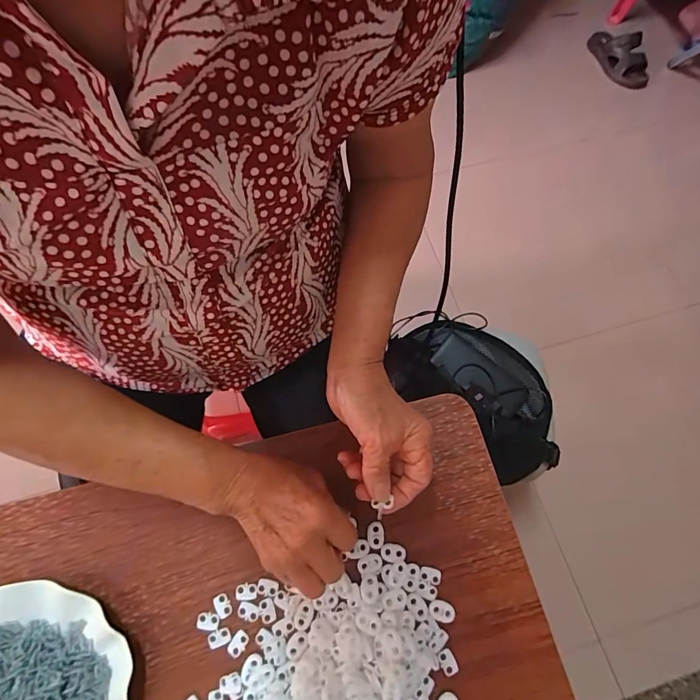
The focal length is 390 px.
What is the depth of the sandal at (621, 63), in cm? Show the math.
Edges: (590, 53), (645, 53)
Real size: about 18.1 cm
Size in pixels = 645 - 590 = 55 px
Depth = focal length * real size / size in pixels = 390 * 18.1 / 55 = 128.3 cm
